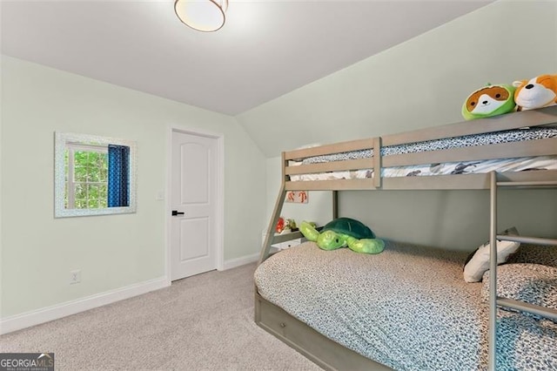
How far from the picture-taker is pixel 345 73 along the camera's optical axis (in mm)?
2229

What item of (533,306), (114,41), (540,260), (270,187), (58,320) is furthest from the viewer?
(270,187)

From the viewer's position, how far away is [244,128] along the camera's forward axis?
378 centimetres

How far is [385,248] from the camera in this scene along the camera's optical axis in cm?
225

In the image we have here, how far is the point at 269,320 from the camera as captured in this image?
1.98 metres

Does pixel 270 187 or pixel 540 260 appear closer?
pixel 540 260

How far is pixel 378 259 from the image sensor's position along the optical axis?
188 cm

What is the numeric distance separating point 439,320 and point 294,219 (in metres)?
2.66

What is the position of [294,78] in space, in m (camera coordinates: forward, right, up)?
(2.40, 0.17, 1.11)

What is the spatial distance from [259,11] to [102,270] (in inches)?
112

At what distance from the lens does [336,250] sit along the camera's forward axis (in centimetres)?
215

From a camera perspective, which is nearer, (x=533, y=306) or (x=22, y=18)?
(x=533, y=306)

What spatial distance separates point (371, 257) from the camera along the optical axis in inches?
77.0

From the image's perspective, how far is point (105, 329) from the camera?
201 centimetres

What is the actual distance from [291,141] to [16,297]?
3316mm

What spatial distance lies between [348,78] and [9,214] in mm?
3280

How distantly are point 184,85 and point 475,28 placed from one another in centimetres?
257

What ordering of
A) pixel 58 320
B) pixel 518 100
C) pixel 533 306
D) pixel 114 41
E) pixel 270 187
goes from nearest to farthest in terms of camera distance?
1. pixel 533 306
2. pixel 518 100
3. pixel 114 41
4. pixel 58 320
5. pixel 270 187

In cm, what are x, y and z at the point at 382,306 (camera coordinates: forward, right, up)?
(130, 59, -68)

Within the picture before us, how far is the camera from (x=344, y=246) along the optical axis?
227 centimetres

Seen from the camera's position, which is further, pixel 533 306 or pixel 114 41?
pixel 114 41

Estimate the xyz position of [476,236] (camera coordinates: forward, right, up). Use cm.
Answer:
(212, 182, -47)

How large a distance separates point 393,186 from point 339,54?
1.23 metres
